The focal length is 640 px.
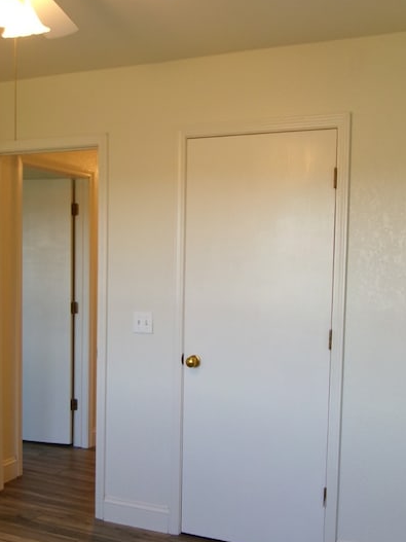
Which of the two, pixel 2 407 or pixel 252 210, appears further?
pixel 2 407

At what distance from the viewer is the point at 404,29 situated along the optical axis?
294cm

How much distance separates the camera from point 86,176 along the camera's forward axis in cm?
496

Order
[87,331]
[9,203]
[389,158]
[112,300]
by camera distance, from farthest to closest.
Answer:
1. [87,331]
2. [9,203]
3. [112,300]
4. [389,158]

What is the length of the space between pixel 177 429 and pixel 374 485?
1041 millimetres

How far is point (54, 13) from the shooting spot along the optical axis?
214 cm

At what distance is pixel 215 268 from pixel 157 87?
3.34 feet

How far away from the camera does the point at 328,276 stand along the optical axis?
10.2 feet

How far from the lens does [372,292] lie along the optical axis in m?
3.02

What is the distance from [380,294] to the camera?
118 inches

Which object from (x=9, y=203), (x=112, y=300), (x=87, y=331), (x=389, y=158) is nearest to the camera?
(x=389, y=158)

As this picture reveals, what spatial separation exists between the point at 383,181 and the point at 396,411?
1.07m

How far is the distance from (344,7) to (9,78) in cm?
202

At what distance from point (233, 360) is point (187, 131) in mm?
1213

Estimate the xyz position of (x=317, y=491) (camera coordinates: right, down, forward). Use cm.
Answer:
(56, 109, 312)

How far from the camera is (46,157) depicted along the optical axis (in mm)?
4498

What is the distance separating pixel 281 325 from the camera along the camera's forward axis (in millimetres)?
3191

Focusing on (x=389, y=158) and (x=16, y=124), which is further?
(x=16, y=124)

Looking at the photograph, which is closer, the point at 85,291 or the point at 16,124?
the point at 16,124

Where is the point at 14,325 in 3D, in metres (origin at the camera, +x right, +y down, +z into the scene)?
(-1.25, 0.36, 4.20)

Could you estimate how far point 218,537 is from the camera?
332 cm

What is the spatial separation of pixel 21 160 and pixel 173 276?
1.54 m

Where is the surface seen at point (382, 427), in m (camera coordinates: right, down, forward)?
(0.84, 0.73, 3.00)
